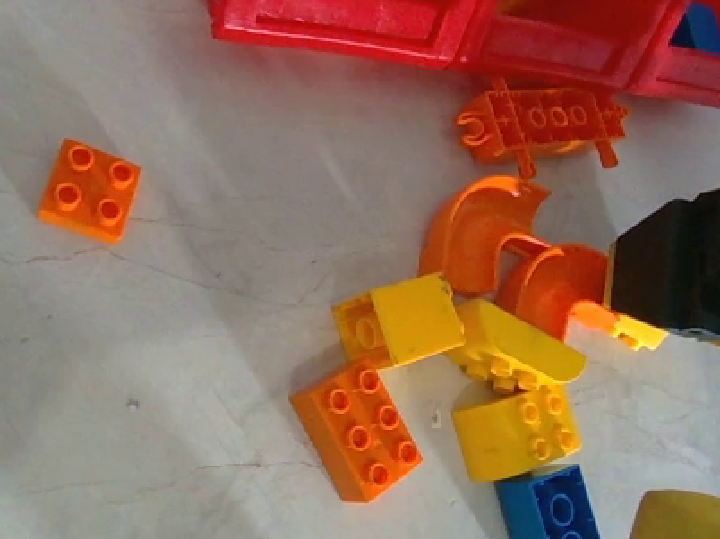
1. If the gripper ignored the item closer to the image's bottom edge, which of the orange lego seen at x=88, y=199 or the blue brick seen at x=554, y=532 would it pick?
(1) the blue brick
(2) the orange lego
(2)
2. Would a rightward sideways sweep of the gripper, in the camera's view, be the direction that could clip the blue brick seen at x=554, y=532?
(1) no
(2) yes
(2)
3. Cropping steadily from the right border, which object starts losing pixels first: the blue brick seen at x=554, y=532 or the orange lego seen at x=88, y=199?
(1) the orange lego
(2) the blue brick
(2)
